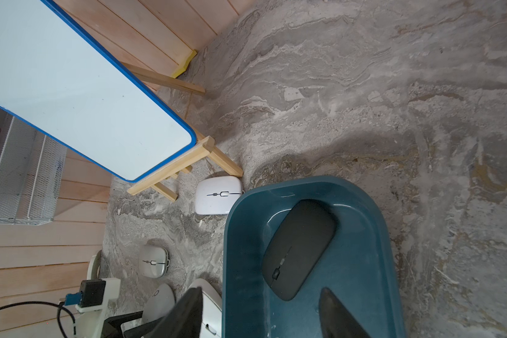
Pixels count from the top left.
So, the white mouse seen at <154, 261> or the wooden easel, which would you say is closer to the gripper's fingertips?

the wooden easel

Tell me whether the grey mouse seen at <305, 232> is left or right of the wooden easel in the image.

right

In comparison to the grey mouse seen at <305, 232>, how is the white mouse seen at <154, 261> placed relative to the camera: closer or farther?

farther

